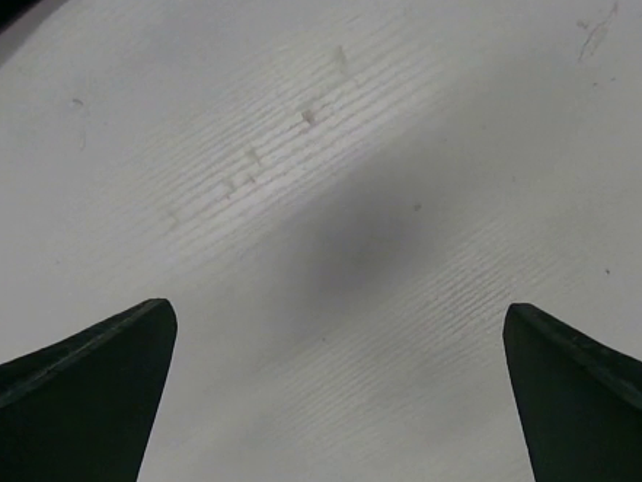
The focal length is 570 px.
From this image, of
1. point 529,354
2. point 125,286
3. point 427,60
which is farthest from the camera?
point 125,286

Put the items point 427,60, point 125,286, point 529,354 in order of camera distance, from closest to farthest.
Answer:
point 529,354 → point 427,60 → point 125,286

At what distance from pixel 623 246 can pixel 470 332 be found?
3.16 inches

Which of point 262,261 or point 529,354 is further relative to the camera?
point 262,261

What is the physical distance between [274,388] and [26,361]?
0.585ft

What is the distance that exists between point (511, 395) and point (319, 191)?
5.21 inches

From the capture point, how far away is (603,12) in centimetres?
23.9

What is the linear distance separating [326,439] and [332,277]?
0.080m

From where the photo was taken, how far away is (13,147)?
0.871ft

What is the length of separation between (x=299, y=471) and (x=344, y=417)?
0.036 meters

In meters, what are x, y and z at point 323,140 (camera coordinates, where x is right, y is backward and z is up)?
(0.002, -0.255, 0.045)

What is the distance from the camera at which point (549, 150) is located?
0.248 meters

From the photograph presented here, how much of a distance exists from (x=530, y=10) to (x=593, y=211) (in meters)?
0.093

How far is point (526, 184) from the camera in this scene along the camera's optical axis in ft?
0.823

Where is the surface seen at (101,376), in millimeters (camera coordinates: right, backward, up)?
(-42, -112, -26)

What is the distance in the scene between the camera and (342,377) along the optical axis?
10.58 inches

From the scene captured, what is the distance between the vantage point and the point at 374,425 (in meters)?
0.271

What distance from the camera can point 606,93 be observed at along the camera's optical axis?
243 mm

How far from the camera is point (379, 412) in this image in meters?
0.270

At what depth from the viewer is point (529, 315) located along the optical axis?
12.9 cm

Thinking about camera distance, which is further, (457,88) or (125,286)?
(125,286)

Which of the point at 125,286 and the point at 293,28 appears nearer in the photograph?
the point at 293,28

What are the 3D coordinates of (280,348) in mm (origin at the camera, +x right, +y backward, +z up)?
(-19, -269, -51)
